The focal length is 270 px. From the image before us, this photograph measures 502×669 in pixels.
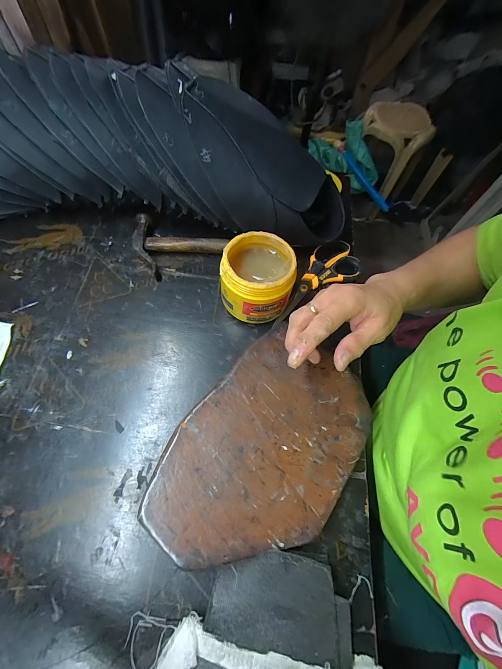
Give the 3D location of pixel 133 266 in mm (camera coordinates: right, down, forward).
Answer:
(-180, -105, 422)

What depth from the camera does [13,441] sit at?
0.303m

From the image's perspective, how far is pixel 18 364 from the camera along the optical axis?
0.343 meters

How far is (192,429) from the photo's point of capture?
0.302 m

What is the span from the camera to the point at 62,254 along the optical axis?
42.4cm

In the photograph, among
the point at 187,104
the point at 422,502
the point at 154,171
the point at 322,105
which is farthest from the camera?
the point at 322,105

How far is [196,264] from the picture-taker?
427mm

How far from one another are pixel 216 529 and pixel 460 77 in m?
1.765

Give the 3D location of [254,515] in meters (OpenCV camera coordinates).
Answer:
(0.004, 0.178, 0.271)

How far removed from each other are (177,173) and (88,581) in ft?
1.480

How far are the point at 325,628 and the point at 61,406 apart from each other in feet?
1.120

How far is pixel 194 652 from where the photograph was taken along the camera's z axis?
0.725 feet

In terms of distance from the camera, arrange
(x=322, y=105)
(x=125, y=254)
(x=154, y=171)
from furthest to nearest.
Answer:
(x=322, y=105)
(x=125, y=254)
(x=154, y=171)

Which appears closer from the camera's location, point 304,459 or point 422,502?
point 422,502

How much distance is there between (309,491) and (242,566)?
0.297 feet

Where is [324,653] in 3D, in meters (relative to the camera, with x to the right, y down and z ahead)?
(0.060, 0.262, 0.225)

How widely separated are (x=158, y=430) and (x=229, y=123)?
0.382 metres

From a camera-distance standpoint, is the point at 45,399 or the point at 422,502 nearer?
the point at 422,502

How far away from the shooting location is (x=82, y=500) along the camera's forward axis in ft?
0.930

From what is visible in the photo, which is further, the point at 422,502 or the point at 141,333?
the point at 141,333

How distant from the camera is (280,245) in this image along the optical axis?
0.347 meters

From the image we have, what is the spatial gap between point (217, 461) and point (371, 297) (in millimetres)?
227

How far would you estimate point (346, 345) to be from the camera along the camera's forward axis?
249mm
